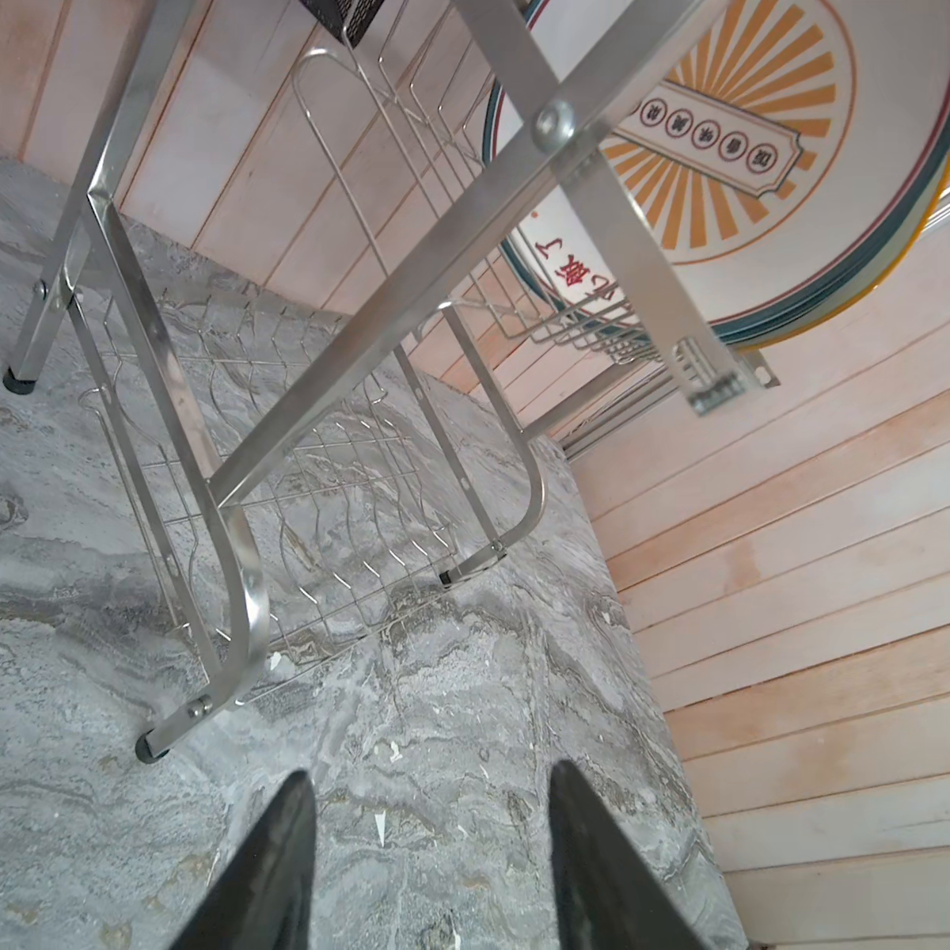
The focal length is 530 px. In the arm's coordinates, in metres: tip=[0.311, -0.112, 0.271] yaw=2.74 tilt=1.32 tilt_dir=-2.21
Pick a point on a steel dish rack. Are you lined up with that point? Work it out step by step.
Steel dish rack: at (297, 522)
Going straight down, the gripper lands at: (42, 929)
Error right in the image ≈ 0.073 m
Error up in the image ≈ 0.253 m
Image right, in the arm's axes = (cos(yaw), sin(yaw)) = (cos(2.74), sin(2.74)) = (-0.920, 0.391)
Image up, in the arm's axes = (-sin(yaw), cos(yaw)) = (-0.391, -0.920)
Move = error right × image right + error up × image up = 0.073 × (-0.920, 0.391) + 0.253 × (-0.391, -0.920) = (-0.166, -0.204) m
New position = tip + move = (0.311, -0.112) + (-0.166, -0.204) = (0.145, -0.316) m
Length of the move = √((-0.166)² + (-0.204)²) = 0.263 m
Lined up (within 0.02 m)? 0.263 ≥ 0.02, so no
